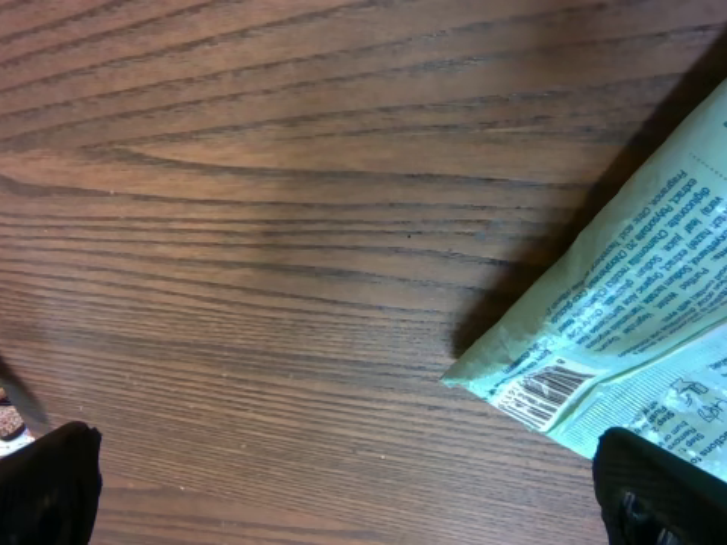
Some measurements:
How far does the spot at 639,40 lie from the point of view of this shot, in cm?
It's roughly 9.9 centimetres from the lens.
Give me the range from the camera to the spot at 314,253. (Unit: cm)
14.5 centimetres.
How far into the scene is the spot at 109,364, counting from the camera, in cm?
19.8 centimetres or so.
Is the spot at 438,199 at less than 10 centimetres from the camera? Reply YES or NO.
NO
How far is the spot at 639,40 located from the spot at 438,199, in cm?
It comes to 5.4 centimetres.
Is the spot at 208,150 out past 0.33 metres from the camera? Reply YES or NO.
NO
